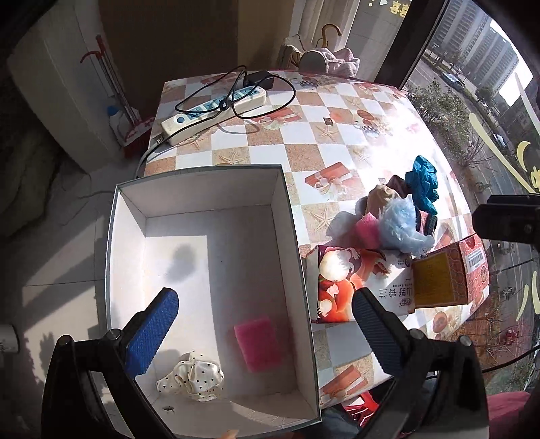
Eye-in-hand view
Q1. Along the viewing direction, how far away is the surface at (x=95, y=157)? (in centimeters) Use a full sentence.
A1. From the lens, the surface at (x=95, y=157) is about 84.7 centimeters away.

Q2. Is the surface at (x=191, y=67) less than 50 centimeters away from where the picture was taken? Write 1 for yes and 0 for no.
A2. 0

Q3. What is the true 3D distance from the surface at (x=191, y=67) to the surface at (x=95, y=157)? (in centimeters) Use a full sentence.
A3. Going straight from the surface at (x=191, y=67) to the surface at (x=95, y=157) covers 74.5 centimeters.

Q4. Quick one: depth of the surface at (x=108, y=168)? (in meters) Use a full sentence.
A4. From the viewpoint of this photo, the surface at (x=108, y=168) is 0.935 meters away.

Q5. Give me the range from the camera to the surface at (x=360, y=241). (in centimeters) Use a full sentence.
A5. The surface at (x=360, y=241) appears at a camera distance of 31.2 centimeters.

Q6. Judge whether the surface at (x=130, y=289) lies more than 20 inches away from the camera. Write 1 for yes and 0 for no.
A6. 0

